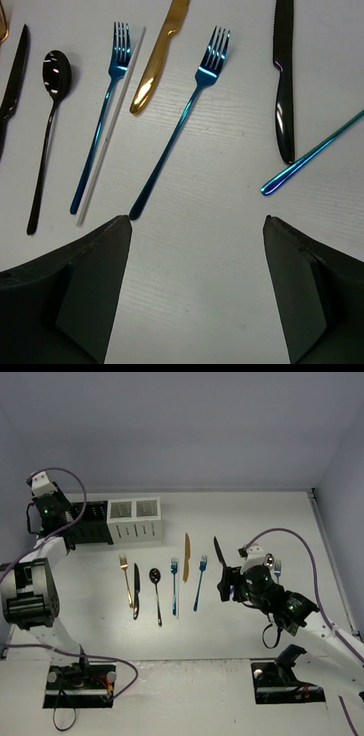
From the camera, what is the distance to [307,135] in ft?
0.902

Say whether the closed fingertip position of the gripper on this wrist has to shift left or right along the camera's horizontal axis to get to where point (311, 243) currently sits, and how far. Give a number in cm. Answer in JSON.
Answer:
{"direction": "right", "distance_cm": 3.8}

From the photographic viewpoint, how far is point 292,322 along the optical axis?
102 millimetres

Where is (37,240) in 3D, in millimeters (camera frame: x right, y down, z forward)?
(-161, 64, 338)

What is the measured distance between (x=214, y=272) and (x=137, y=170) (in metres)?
0.129

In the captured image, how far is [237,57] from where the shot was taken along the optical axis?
0.991 ft

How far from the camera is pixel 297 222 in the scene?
26.9 centimetres

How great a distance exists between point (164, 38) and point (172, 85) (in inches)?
2.13

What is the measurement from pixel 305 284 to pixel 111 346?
0.891 feet

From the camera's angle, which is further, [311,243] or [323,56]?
[323,56]

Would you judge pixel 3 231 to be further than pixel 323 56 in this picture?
Yes

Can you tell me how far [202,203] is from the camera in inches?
11.57

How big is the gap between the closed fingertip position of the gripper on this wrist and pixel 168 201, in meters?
0.155

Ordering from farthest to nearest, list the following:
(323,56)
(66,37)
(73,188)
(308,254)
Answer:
(66,37), (73,188), (323,56), (308,254)

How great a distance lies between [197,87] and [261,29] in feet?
0.286

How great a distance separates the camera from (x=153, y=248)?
30.1cm

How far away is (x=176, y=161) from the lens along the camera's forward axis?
12.05 inches

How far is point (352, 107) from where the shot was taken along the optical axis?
0.267 meters

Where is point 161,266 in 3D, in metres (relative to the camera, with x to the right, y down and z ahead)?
(-0.020, 0.084, 0.297)

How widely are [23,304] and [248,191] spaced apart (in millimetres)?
242

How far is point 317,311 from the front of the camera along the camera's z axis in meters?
0.080

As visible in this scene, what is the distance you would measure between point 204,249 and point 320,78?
19.9 centimetres

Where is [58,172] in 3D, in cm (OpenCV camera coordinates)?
(-13.9, -1.1, 34.1)

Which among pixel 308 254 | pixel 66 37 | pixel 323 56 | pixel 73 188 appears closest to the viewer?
pixel 308 254

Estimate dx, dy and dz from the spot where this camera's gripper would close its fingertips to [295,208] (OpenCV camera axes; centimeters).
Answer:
(9.8, 0.4, 12.1)

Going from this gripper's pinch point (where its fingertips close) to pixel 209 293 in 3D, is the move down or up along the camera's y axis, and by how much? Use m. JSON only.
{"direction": "down", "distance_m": 0.085}

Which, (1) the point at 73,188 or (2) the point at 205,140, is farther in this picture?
(1) the point at 73,188
